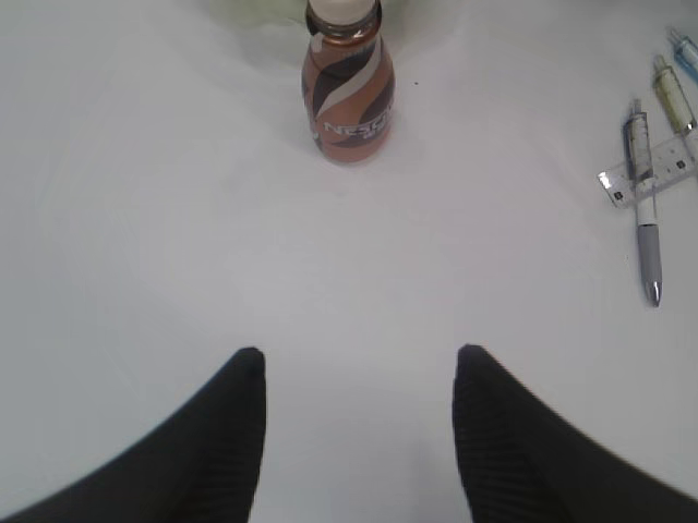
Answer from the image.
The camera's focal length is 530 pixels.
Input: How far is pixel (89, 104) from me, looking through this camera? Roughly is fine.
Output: About 0.41 m
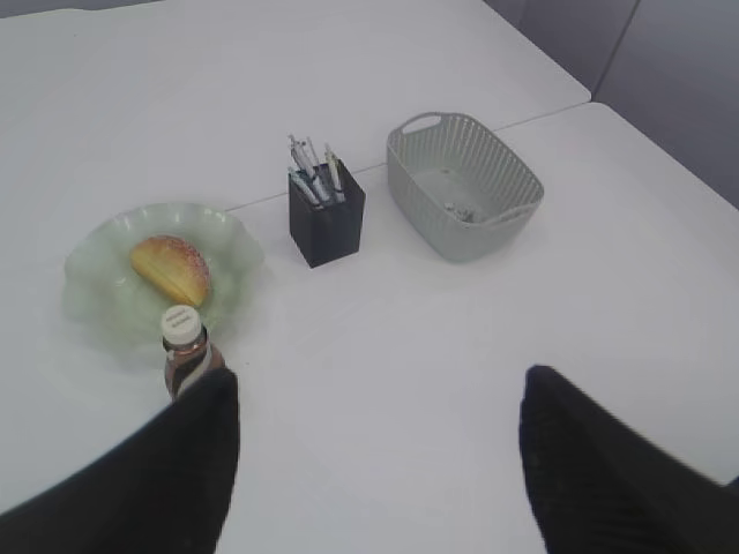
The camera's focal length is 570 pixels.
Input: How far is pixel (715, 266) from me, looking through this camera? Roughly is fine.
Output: About 0.80 m
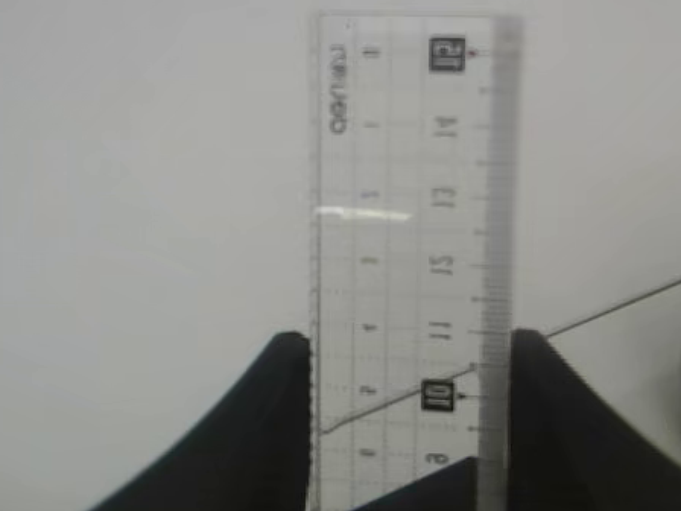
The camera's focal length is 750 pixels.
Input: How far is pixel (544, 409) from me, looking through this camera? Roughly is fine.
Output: About 0.09 m
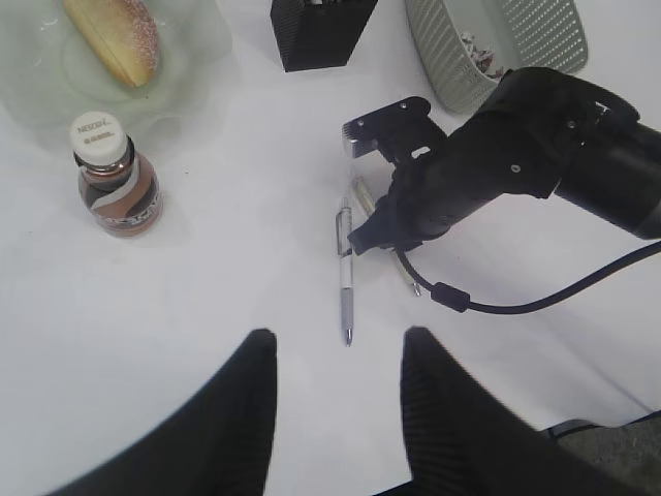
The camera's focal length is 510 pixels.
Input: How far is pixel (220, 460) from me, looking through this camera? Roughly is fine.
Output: About 0.07 m
